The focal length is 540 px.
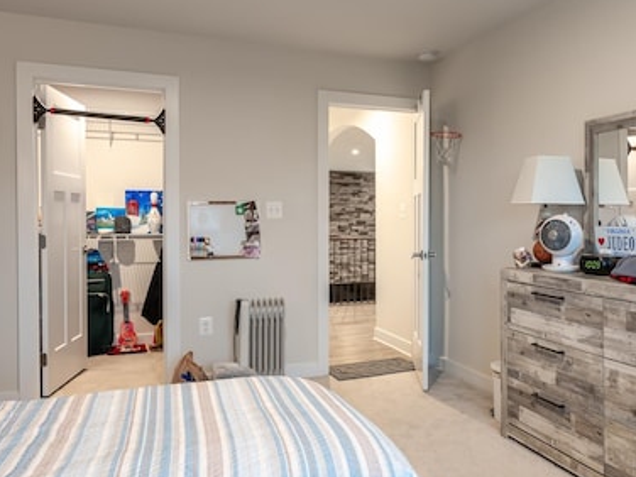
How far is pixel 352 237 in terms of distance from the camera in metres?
8.42

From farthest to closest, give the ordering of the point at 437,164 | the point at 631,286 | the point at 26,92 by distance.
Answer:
the point at 437,164 > the point at 26,92 > the point at 631,286

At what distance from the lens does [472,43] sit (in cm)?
374

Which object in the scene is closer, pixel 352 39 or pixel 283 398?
pixel 283 398

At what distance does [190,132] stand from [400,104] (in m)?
1.63

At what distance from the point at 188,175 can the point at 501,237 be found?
217 cm

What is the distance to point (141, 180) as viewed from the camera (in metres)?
5.79

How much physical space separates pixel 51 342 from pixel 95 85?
173cm

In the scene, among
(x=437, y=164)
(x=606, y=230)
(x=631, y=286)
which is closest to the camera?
(x=631, y=286)

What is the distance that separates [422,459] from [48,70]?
3212mm

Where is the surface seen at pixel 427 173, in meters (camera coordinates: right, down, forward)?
(0.78, -0.46, 3.73)

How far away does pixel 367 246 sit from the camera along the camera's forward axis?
8.43m

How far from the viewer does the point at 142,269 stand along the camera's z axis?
5.72 m

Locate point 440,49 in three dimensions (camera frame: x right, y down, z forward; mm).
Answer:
(925, -1413, 3931)

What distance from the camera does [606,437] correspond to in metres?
2.23

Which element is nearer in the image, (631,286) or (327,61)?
(631,286)

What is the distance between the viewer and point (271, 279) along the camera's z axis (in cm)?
401

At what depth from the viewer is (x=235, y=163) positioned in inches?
154

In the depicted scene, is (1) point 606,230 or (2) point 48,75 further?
(2) point 48,75

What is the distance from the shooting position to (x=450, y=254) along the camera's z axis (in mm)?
4089

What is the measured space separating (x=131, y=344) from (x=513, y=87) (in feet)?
13.3

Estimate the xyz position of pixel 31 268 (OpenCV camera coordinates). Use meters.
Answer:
(-1.78, 0.18, 3.57)

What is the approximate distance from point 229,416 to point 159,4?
8.68 feet
